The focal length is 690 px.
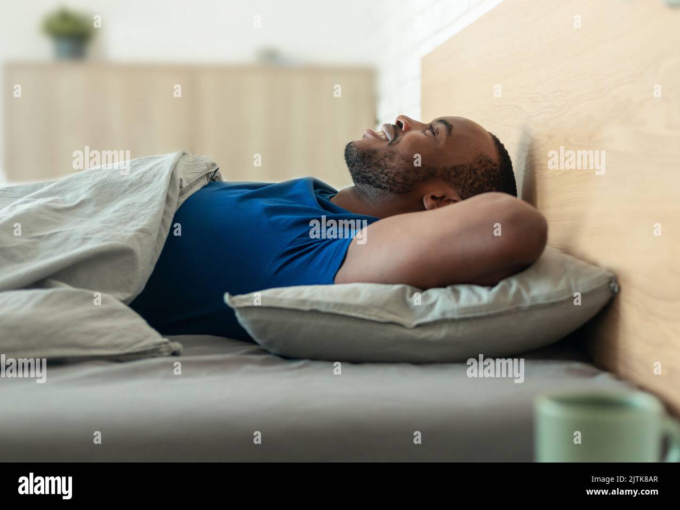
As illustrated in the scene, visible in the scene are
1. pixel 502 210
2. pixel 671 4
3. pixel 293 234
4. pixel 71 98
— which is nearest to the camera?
pixel 671 4

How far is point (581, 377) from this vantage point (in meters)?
0.90

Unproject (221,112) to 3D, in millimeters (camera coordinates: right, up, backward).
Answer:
(-542, 648, -3147)

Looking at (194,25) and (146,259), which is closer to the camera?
(146,259)

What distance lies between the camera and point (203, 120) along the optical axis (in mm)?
3147

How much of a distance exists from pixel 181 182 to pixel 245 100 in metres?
1.92

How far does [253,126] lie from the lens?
3.17 m

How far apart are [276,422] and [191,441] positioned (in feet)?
0.31

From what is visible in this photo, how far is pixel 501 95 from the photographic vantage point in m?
1.57

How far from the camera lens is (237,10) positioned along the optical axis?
10.7 ft

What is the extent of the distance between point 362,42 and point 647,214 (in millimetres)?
2574

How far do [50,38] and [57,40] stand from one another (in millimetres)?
46

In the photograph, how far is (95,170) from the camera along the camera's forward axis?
4.48 ft

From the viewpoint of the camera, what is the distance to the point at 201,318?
116 cm

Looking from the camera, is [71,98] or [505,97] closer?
[505,97]

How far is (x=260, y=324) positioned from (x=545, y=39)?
78cm

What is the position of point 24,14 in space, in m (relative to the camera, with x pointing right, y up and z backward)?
(-1.47, 1.12, -3.21)

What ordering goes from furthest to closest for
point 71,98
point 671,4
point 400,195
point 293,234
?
point 71,98
point 400,195
point 293,234
point 671,4

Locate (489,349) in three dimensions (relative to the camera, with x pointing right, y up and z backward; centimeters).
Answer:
(20, -13, -94)

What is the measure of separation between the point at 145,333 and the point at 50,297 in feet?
0.44

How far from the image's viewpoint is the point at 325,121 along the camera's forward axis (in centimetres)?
321

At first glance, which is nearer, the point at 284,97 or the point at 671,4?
the point at 671,4

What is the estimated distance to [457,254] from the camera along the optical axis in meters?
0.97
